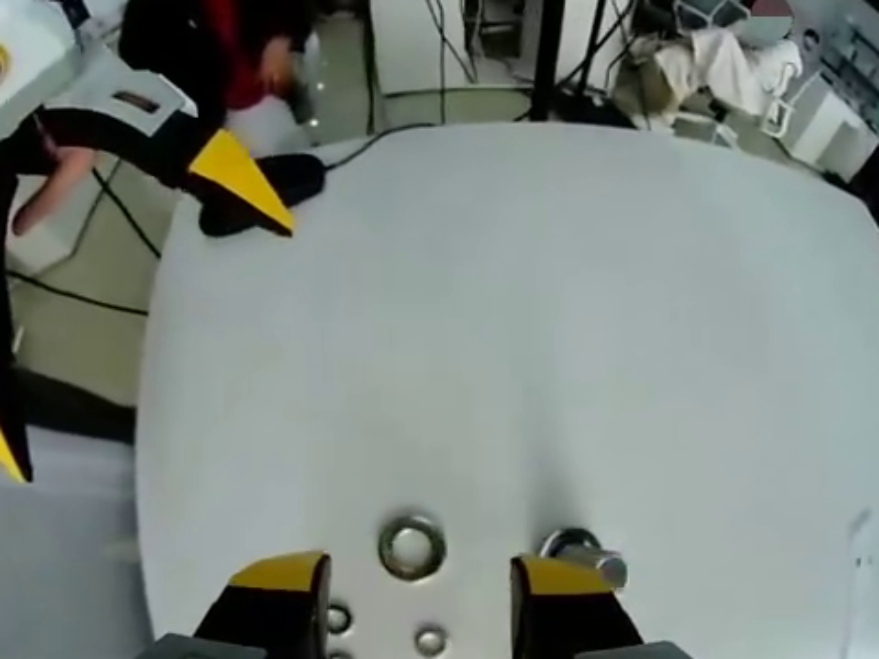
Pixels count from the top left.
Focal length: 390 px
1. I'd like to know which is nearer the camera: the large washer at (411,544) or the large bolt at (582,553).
The large bolt.
